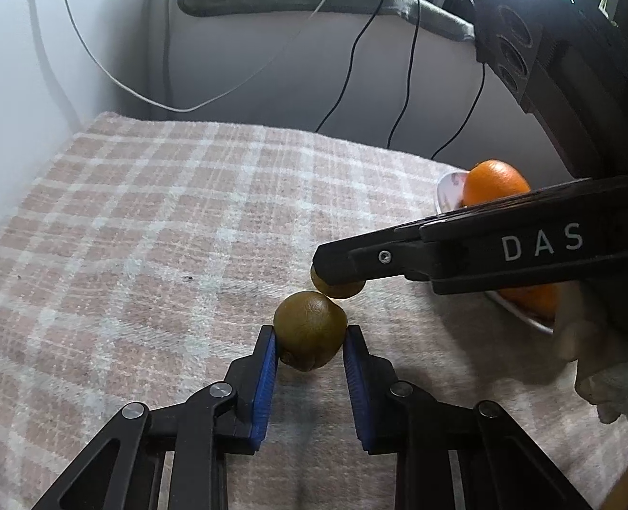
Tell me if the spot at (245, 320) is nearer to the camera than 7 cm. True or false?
false
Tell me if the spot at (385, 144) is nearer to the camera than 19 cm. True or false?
false
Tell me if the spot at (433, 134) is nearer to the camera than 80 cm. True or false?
true
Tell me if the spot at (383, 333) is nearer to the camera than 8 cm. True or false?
false
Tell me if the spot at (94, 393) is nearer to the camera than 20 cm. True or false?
true
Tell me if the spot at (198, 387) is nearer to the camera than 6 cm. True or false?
false
